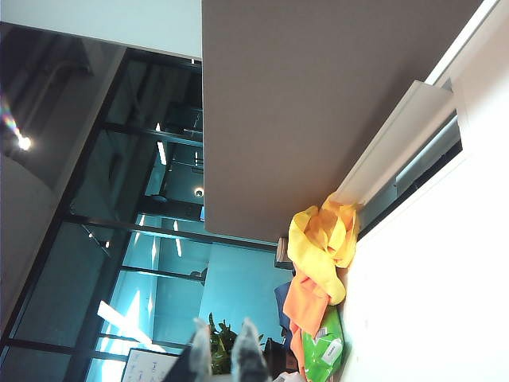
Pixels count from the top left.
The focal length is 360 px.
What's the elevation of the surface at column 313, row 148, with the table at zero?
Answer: Roughly 128 mm
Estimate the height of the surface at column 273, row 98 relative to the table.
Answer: Roughly 224 mm
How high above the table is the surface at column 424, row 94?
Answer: Roughly 32 mm
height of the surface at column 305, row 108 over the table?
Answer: Roughly 170 mm
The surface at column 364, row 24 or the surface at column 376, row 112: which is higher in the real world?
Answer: The surface at column 364, row 24
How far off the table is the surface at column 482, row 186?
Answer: Roughly 0 mm
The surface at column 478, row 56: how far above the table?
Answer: Roughly 0 mm
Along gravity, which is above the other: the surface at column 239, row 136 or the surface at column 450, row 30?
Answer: The surface at column 239, row 136
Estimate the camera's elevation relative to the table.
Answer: Roughly 266 mm
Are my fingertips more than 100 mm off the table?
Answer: Yes
